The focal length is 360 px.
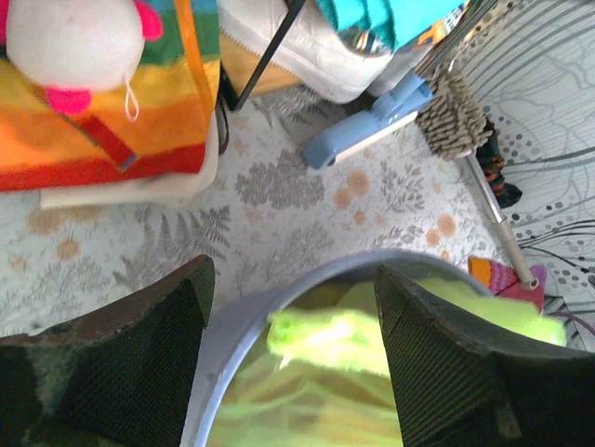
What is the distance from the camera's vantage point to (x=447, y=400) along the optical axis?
7.8 centimetres

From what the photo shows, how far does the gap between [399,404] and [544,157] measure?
2.318 feet

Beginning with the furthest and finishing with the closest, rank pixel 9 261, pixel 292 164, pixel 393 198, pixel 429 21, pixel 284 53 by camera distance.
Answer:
pixel 393 198
pixel 292 164
pixel 284 53
pixel 9 261
pixel 429 21

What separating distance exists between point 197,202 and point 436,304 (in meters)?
0.391

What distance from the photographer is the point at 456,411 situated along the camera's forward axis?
0.073 meters

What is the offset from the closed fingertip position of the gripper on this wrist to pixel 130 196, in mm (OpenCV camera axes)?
(-176, -51, 232)

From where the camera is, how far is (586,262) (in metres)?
0.656

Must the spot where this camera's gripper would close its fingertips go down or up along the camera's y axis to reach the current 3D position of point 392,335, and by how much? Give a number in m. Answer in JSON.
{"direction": "down", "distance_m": 0.020}

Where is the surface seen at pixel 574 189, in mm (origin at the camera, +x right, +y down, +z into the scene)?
(489, -70, 629)

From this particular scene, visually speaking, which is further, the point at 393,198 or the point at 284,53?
the point at 393,198

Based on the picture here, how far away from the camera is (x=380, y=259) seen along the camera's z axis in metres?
0.219

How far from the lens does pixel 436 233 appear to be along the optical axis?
0.606m

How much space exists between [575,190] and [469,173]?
17.8cm

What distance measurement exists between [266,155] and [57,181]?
0.251 meters

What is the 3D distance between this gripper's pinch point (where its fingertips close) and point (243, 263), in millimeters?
320

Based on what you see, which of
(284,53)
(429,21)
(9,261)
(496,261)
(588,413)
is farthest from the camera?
(496,261)

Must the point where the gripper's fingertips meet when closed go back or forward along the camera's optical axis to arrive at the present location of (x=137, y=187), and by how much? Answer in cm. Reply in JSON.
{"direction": "forward", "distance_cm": 23.2}

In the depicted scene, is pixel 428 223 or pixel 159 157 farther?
pixel 428 223

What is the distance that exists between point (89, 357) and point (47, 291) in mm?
381

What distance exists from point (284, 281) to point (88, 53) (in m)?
0.328

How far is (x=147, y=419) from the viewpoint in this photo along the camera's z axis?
0.088 metres

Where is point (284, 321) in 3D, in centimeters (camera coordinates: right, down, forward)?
(-0.7, 4.6, 18.2)

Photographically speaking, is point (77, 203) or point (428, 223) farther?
point (428, 223)

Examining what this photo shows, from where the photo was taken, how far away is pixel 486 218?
0.665 meters

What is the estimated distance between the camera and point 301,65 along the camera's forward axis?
0.474 metres

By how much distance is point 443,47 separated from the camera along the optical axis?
16.33 inches

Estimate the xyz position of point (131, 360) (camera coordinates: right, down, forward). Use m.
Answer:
(-0.036, 0.029, 0.078)
